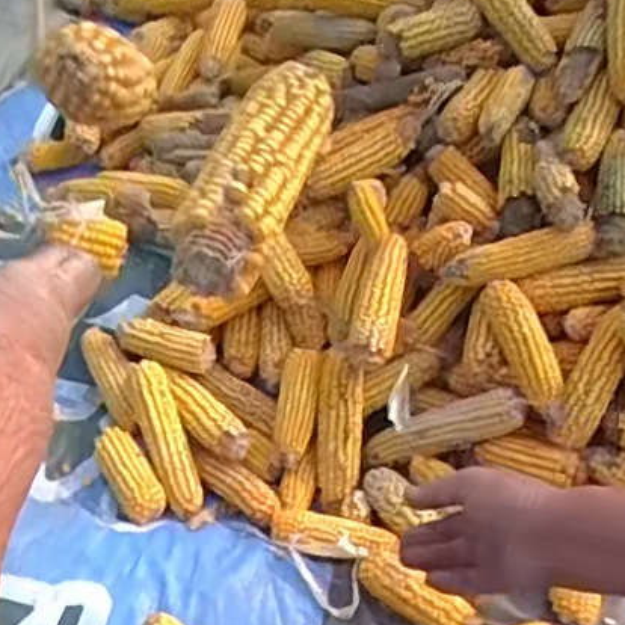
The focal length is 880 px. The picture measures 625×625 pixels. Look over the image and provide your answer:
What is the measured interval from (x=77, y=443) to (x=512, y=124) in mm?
677

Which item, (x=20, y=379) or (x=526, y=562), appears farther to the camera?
(x=526, y=562)

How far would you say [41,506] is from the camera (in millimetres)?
994

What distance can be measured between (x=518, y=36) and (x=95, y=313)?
0.65 metres

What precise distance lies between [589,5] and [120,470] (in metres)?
0.85

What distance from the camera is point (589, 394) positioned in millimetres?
1001

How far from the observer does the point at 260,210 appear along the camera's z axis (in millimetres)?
412

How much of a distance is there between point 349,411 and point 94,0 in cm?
90.0

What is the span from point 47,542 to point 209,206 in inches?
26.15

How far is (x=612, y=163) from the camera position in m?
1.08

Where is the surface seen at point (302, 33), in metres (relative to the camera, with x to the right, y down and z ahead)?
(-0.014, -0.400, 1.271)

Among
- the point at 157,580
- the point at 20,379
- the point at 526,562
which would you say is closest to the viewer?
the point at 20,379

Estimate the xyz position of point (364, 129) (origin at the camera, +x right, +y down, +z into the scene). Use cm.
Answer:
(6.9, -24.2, 116.8)

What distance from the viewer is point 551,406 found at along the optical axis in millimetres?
982

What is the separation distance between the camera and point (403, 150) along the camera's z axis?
1.15 meters

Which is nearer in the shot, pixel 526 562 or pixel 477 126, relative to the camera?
pixel 526 562

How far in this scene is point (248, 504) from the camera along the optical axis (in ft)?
3.34

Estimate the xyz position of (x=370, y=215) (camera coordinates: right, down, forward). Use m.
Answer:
(0.071, -0.119, 1.085)

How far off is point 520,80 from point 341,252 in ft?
1.01

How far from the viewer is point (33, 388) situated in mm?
145

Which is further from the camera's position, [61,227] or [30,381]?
[61,227]

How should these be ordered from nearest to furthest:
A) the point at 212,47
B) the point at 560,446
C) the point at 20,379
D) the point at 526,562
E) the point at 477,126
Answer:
the point at 20,379 → the point at 526,562 → the point at 560,446 → the point at 477,126 → the point at 212,47

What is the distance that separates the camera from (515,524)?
574mm
